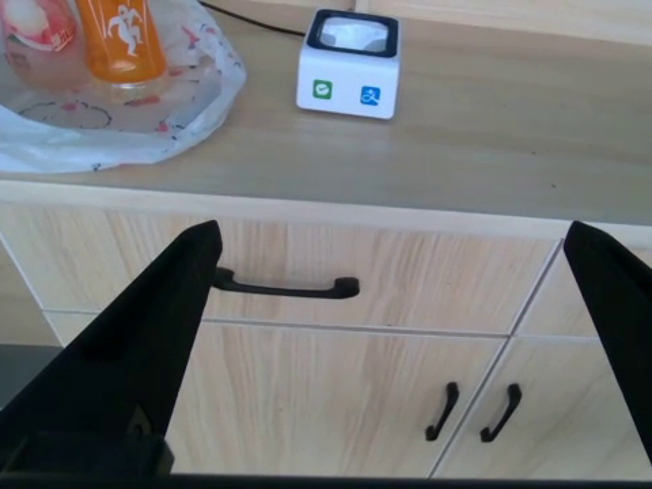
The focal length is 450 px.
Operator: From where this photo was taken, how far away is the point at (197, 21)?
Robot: 446mm.
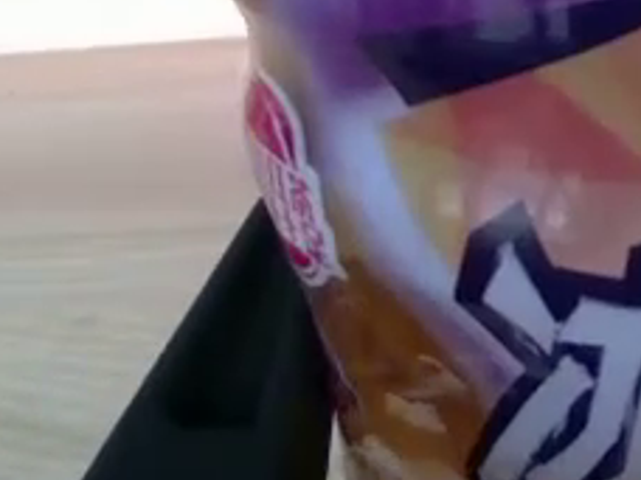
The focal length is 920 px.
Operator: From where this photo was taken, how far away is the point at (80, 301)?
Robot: 284mm.
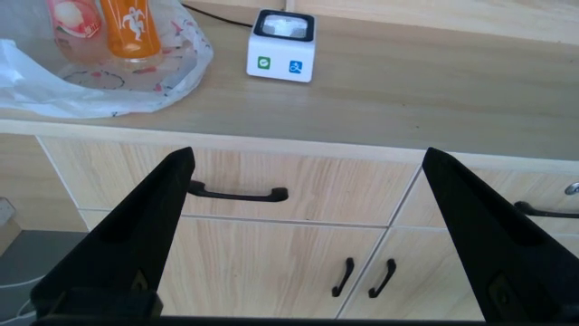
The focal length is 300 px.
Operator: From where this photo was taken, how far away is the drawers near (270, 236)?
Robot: 458mm.
